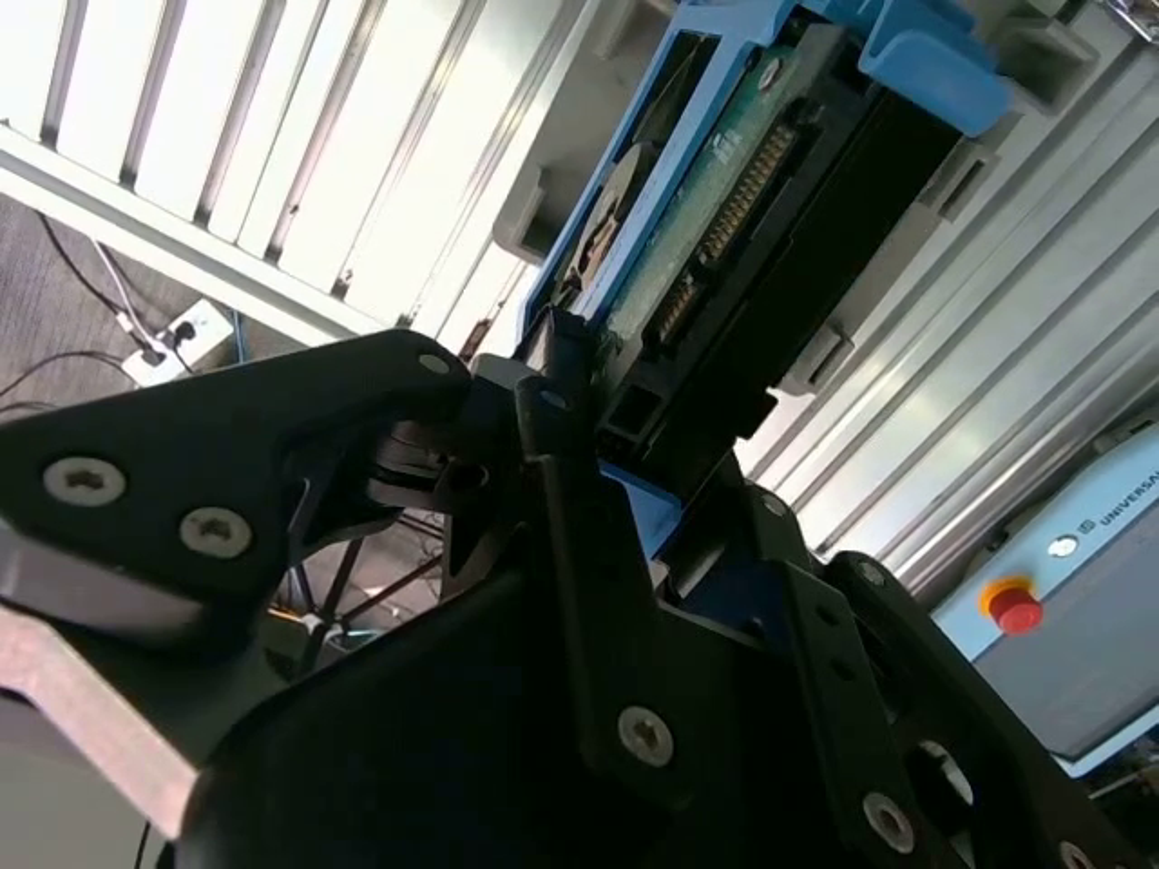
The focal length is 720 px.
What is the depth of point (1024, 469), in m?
0.466
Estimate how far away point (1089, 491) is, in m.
0.430
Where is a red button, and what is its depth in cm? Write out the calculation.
Pixel: (1016, 611)
Endpoints: (997, 593), (1033, 629)
Size in pixels = sqrt((1033 - 997)^2 + (629 - 593)^2) = 51 px
Real size ≈ 3.1 cm
Distance from the camera = focal length * real size / size in pixels = 720 * 3.1 / 51 = 43.8 cm
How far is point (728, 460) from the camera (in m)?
0.134
